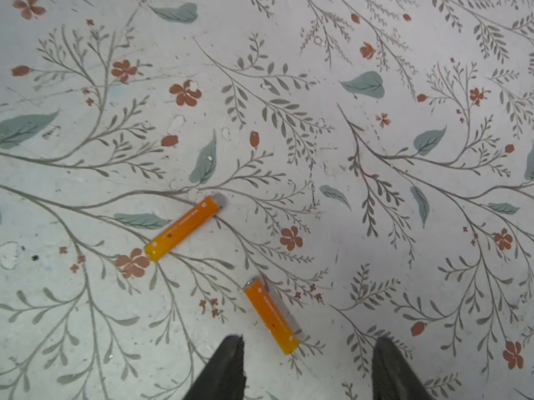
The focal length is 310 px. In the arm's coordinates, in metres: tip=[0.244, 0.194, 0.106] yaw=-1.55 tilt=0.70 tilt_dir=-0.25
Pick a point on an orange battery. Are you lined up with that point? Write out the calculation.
Orange battery: at (260, 298)
Where the gripper would land, going straight down: (270, 305)
Gap right in the image ≈ -0.006 m
Gap up in the image ≈ 0.004 m
Image right, in the arm's axes = (cos(yaw), sin(yaw)) = (cos(-1.55), sin(-1.55)) = (0.021, -1.000)
Image up, in the arm's axes = (-sin(yaw), cos(yaw)) = (1.000, 0.021)
Move = gap right * image right + gap up * image up = -0.006 * (0.021, -1.000) + 0.004 * (1.000, 0.021) = (0.004, 0.006) m
New position = tip + move = (0.244, 0.194) + (0.004, 0.006) = (0.248, 0.200) m
Distance to move = sqrt(0.004^2 + 0.006^2) = 0.007 m
Lined up (within 0.02 m)? 0.007 < 0.02, so yes
